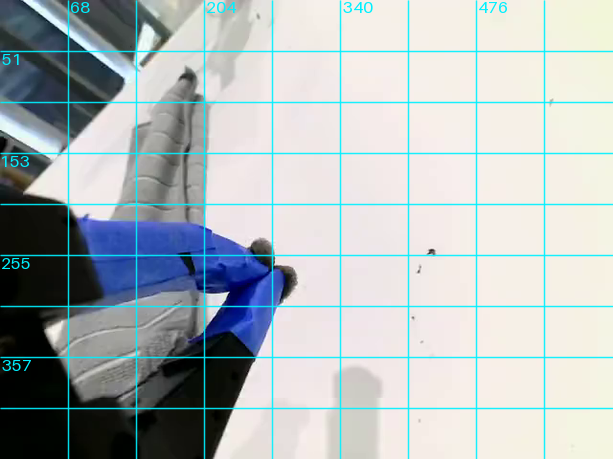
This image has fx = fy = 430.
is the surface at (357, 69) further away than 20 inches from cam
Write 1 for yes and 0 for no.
0
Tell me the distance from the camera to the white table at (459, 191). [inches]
7.3 inches
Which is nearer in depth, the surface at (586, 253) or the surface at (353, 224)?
the surface at (586, 253)
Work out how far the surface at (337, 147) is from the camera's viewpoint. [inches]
9.7 inches
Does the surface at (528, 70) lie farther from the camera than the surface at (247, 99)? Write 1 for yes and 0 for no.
0
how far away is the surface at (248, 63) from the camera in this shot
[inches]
14.4 inches
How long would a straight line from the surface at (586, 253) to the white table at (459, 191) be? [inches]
2.2 inches
